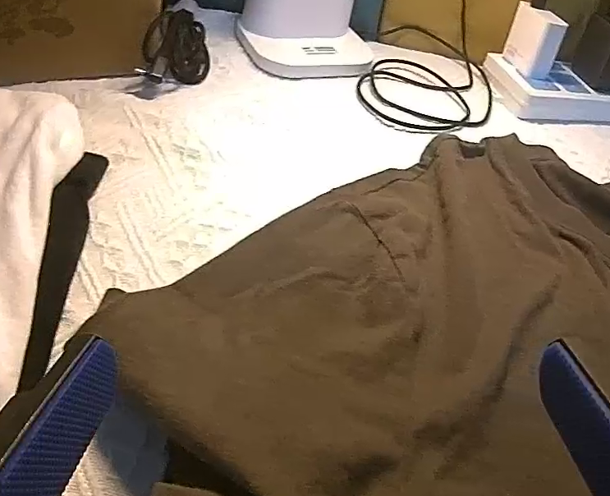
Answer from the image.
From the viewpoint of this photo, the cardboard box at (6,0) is 25.4 cm away.
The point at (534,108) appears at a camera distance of 37.9 cm.
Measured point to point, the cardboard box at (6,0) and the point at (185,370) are 26.1 cm apart.
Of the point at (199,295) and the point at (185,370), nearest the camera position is the point at (185,370).
